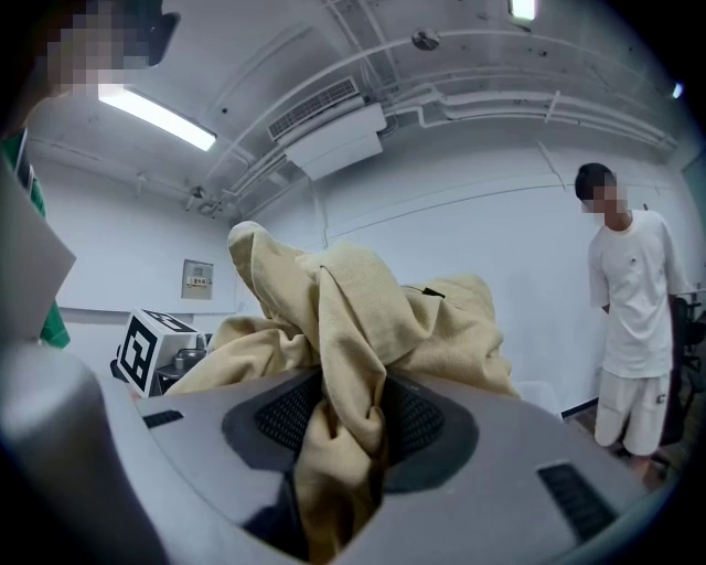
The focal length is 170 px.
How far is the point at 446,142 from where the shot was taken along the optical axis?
1.31 m

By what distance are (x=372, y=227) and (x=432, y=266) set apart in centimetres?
68.2

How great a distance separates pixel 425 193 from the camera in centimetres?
138.3

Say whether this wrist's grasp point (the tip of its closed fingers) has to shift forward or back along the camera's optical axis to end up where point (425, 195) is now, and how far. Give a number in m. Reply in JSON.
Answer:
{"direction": "forward", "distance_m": 1.271}

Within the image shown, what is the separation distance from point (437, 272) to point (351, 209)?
1091mm

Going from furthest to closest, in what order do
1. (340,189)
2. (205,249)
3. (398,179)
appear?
(205,249) → (340,189) → (398,179)

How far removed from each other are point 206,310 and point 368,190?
8.759 ft

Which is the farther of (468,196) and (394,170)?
(394,170)

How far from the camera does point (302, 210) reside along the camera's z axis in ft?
6.53

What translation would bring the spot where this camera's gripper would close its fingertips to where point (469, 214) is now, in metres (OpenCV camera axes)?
(1.007, -0.669, 1.094)

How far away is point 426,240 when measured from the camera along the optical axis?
134.6 cm

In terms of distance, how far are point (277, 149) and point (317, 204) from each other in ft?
2.58

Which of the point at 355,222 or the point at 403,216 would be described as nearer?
the point at 403,216

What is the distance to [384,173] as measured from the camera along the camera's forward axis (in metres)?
1.57

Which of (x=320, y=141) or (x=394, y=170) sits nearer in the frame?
(x=320, y=141)

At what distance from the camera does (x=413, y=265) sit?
137.6cm

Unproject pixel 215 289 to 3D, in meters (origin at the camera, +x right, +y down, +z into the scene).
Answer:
(-2.064, 0.051, 2.099)

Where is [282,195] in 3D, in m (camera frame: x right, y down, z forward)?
(-1.011, -1.308, 2.139)

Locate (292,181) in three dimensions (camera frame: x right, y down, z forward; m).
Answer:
(-0.829, -1.448, 2.013)

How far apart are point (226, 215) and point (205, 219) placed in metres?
0.34

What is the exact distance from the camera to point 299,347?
9.6cm

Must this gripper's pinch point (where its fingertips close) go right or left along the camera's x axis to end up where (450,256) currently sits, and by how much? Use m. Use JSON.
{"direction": "right", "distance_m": 0.809}

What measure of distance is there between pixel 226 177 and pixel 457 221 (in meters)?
2.80

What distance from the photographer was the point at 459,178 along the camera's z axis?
1249 millimetres

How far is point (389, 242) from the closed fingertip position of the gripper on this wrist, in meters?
1.49

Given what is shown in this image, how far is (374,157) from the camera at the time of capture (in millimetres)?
1636

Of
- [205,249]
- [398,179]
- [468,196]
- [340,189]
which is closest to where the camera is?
[468,196]
